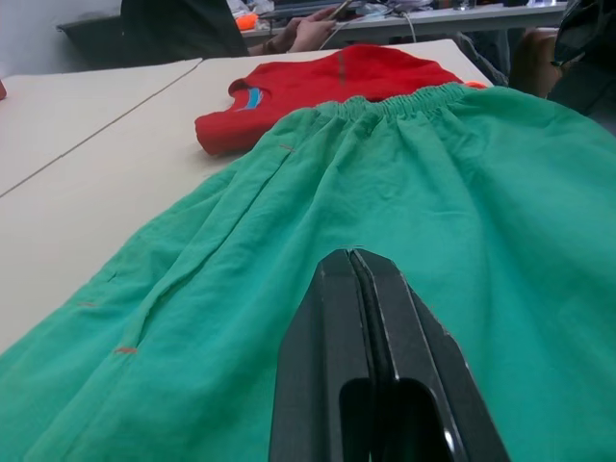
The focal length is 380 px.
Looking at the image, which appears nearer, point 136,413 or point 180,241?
point 136,413

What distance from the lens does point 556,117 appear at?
0.183 m

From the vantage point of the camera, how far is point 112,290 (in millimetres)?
139

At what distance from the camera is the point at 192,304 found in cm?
11.5

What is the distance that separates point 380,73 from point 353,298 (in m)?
0.356

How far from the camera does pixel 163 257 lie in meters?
0.148

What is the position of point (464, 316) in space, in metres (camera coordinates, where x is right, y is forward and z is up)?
(0.045, 0.106, -0.024)

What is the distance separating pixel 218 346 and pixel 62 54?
3.104 ft

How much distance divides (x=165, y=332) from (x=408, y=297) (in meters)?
0.070

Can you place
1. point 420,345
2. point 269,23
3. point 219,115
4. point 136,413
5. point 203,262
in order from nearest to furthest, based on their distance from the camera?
point 420,345 < point 136,413 < point 203,262 < point 219,115 < point 269,23

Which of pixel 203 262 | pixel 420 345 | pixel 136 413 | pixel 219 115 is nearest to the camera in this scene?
pixel 420 345

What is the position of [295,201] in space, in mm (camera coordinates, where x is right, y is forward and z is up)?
(-4, 159, 12)

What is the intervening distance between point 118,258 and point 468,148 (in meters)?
0.166

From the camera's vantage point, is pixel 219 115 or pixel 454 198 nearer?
pixel 454 198

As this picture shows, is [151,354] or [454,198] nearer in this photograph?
[151,354]

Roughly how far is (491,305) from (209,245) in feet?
0.313

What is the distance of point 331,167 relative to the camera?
0.174 m

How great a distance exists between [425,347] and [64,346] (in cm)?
11.1

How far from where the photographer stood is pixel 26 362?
112mm

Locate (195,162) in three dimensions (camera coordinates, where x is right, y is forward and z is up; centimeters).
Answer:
(-8.7, 30.0, 5.4)

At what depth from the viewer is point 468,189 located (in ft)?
0.527

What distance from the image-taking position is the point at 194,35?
83.0 cm

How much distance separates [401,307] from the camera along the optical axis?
6.7cm
